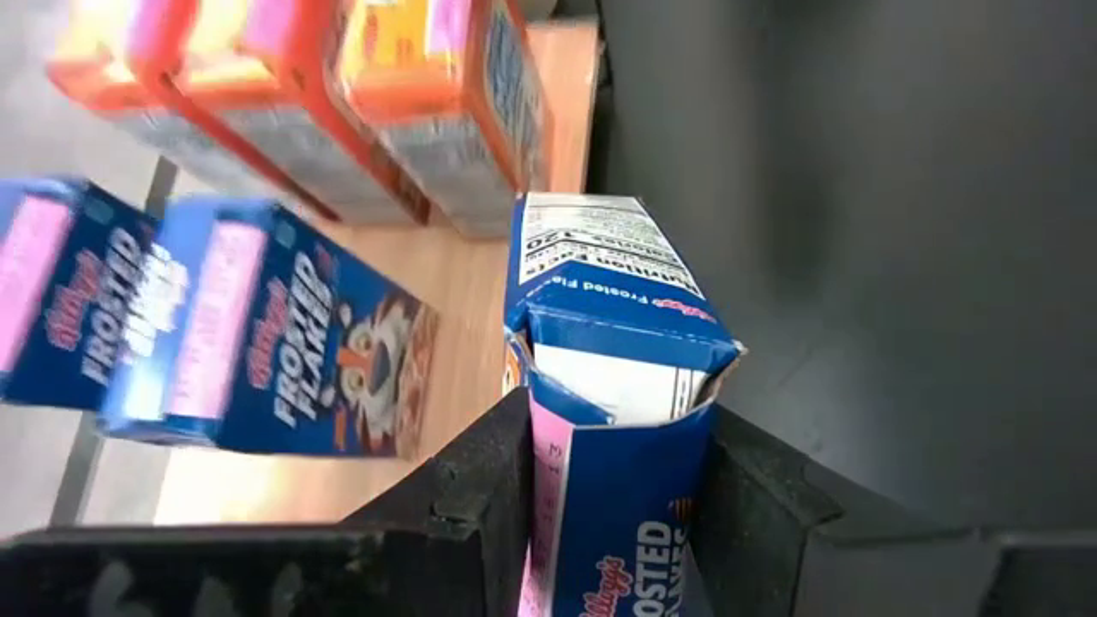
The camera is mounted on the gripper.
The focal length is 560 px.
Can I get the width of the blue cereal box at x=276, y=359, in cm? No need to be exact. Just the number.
7
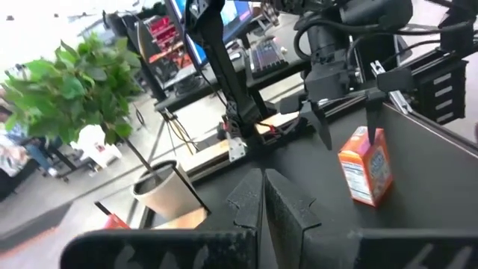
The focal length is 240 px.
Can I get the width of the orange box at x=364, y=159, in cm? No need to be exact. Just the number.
8
